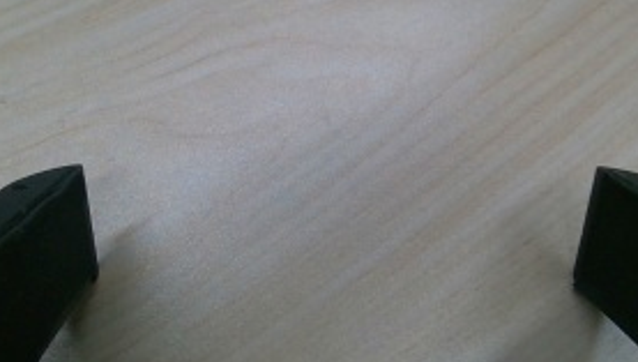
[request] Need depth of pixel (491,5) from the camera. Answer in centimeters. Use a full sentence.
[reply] The depth of pixel (491,5) is 13.5 centimeters.
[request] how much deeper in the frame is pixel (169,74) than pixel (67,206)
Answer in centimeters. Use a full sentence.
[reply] Taking pixel (67,206) as the reference, pixel (169,74) is farther away by 4.3 centimeters.
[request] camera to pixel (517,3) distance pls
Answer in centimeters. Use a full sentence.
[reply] The z-distance from the camera to pixel (517,3) is 13.6 centimeters.
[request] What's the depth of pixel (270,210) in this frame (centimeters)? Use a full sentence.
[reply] Pixel (270,210) has a depth from the camera of 11.0 centimeters.
